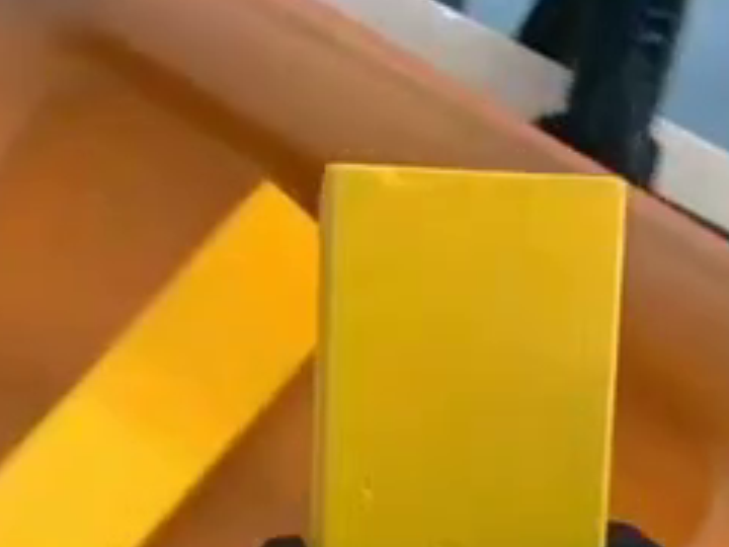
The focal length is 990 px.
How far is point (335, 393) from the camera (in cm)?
9.2
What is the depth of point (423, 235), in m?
0.091
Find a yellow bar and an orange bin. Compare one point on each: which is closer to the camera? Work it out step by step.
Yellow bar: pixel (469, 253), depth ≈ 9.1 cm
Orange bin: pixel (44, 74), depth ≈ 20.4 cm
Comparison: 9.1 < 20.4
Closer: yellow bar
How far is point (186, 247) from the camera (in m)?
0.209
